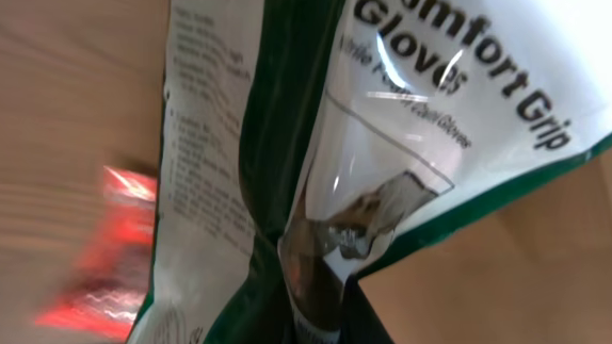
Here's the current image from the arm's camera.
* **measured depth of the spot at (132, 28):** 16.5 in
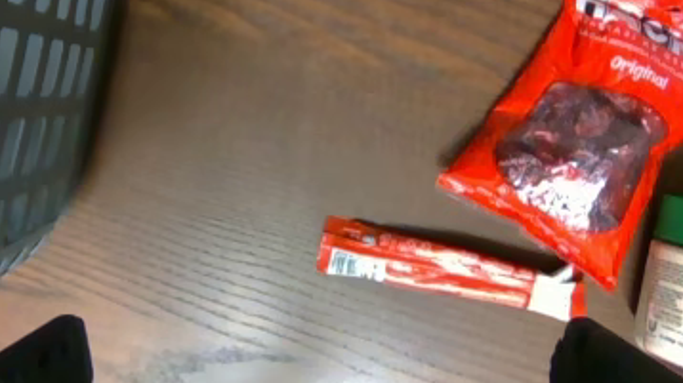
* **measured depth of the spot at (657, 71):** 12.7 in
